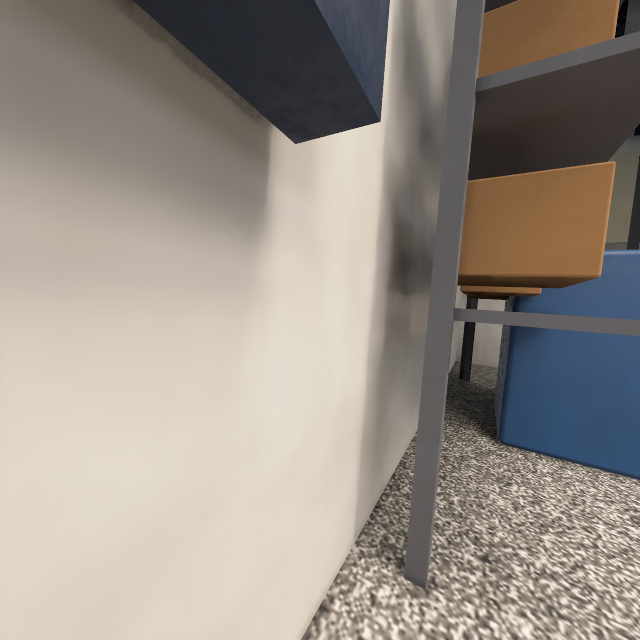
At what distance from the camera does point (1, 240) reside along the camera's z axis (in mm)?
237

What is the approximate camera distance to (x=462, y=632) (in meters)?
0.826

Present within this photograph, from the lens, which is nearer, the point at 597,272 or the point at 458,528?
the point at 597,272

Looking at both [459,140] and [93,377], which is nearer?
[93,377]

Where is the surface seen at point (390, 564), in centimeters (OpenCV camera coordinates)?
(25.6, 88.6, 102.7)

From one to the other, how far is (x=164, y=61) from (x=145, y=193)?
0.160 meters

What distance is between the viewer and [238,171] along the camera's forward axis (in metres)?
0.446

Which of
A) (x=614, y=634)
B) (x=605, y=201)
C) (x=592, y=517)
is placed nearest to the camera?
(x=605, y=201)

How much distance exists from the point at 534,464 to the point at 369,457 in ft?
4.350

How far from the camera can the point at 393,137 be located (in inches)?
42.08

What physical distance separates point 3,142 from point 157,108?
160mm

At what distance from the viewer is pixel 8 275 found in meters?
0.242

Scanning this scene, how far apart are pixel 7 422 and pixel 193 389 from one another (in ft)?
0.611

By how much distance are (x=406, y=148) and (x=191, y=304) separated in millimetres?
1235

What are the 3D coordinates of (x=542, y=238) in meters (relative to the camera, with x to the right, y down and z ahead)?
(0.670, -0.246, 0.854)

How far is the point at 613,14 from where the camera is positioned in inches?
34.68

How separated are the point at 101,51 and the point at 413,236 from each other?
1.407 metres

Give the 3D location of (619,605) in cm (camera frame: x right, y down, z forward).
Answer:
(98.7, 94.1, 93.4)

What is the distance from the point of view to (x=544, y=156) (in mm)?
1192

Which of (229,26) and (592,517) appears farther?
(592,517)

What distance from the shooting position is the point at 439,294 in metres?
0.896

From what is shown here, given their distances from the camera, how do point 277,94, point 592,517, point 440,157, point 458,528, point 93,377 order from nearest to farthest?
point 93,377 < point 277,94 < point 458,528 < point 592,517 < point 440,157

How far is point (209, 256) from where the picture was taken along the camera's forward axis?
41.4cm
